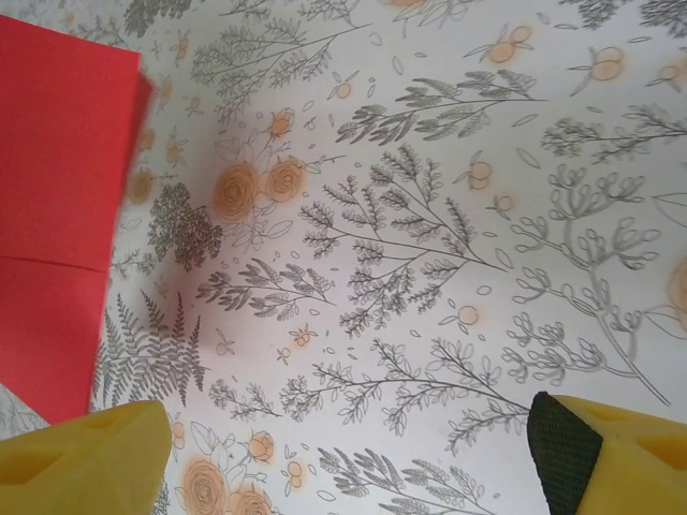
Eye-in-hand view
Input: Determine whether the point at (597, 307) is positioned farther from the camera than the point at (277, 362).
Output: no
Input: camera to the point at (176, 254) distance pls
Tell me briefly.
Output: About 12.0 in.
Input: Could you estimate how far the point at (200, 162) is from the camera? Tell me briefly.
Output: That's 12.0 in.
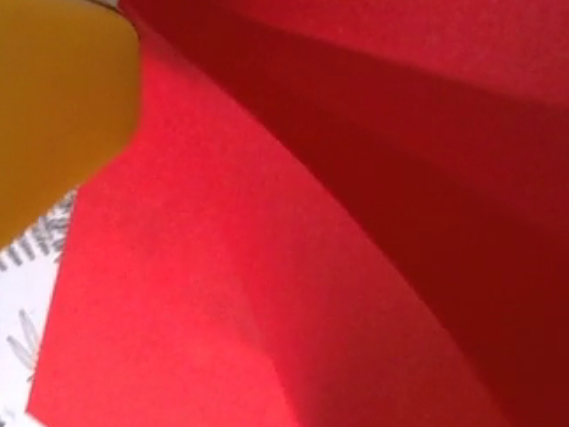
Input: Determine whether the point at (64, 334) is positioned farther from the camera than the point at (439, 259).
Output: yes
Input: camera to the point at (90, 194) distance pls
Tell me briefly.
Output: About 4.9 in.
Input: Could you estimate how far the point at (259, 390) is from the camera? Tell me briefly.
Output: That's 4.6 in.
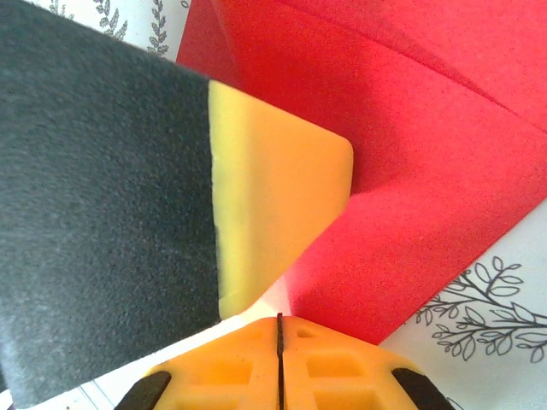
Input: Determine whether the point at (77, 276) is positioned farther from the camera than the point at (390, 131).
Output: no
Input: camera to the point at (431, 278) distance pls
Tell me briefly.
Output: About 2.8 in.
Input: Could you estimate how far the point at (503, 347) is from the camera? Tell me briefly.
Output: That's 2.6 in.
